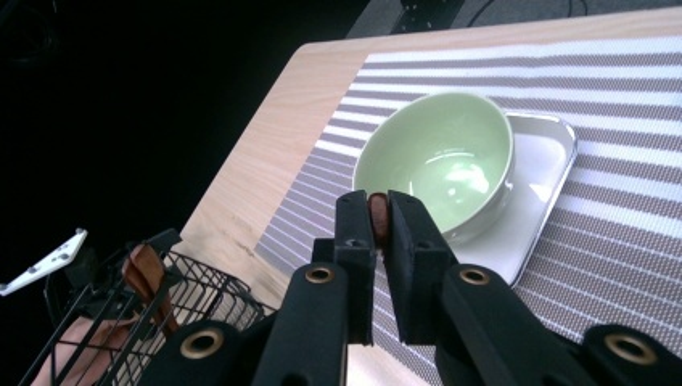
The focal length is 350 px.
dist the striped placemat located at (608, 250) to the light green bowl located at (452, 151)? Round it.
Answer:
about 13 cm
